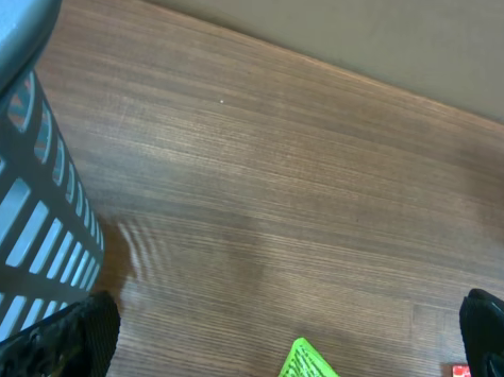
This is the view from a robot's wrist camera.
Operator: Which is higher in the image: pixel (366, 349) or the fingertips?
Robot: The fingertips
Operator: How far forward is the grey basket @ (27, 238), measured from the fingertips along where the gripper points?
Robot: 0.056 metres
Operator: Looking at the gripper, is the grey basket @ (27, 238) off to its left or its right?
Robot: Left
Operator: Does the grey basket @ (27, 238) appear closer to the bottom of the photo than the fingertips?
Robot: No
